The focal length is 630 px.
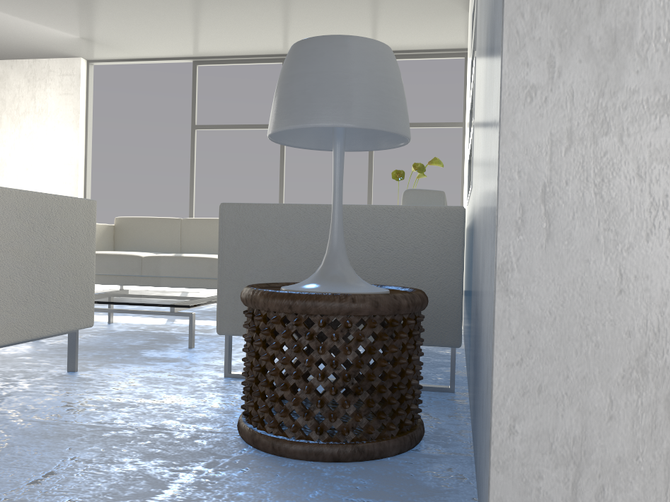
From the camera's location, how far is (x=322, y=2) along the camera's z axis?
5251mm

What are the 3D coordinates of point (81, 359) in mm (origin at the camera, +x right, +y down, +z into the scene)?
(-967, 414, 2392)

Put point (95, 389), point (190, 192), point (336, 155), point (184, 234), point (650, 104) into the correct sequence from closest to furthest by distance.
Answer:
point (650, 104)
point (336, 155)
point (95, 389)
point (184, 234)
point (190, 192)

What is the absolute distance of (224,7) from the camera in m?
5.43

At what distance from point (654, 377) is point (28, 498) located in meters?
1.02

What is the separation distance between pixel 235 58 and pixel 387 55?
18.8 feet

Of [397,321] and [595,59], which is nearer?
[595,59]

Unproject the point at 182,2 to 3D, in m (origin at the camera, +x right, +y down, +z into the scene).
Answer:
(-1.29, -2.11, 5.34)

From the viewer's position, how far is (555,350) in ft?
2.71

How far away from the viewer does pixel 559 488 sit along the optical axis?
82 cm

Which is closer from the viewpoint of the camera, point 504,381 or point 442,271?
point 504,381

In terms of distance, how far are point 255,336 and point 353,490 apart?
1.36 ft

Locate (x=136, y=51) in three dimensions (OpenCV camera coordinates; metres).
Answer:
(-2.13, -2.14, 6.74)

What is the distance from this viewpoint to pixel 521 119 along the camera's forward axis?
83 centimetres

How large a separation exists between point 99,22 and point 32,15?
579 millimetres

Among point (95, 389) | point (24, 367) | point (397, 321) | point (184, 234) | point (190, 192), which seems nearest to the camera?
point (397, 321)

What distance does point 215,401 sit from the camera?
1797 mm

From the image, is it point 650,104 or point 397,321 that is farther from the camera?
point 397,321

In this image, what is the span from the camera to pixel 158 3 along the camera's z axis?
5387mm

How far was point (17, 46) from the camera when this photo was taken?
6681 millimetres

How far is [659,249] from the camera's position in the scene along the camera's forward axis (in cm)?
80

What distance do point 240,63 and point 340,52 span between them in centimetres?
579

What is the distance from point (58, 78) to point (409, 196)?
20.6 ft
